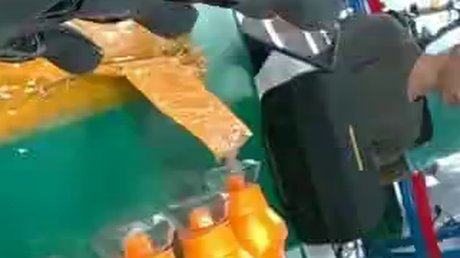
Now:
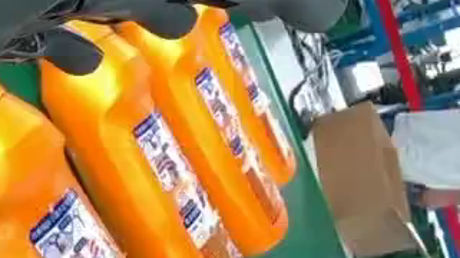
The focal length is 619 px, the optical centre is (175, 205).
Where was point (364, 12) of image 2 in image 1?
[405, 222]
